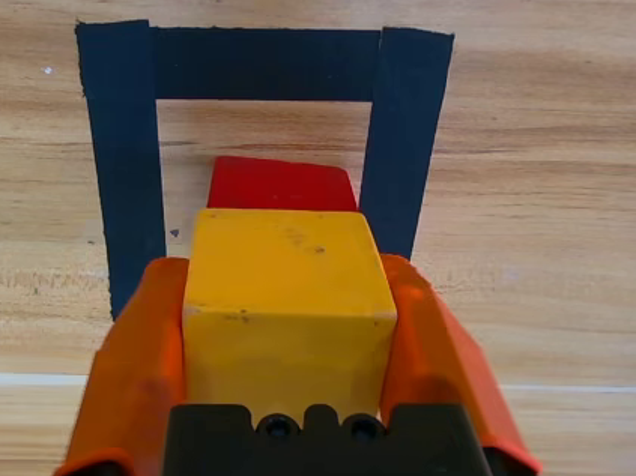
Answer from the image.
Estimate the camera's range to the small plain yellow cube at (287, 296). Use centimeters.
Maybe 12 centimeters.

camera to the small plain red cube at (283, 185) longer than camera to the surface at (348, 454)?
yes

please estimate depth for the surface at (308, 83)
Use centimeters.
I'd say 17 centimeters.

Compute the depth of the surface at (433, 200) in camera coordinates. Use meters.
Its depth is about 0.19 meters.

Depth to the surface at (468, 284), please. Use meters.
That's 0.21 meters.

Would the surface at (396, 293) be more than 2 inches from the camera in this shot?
yes

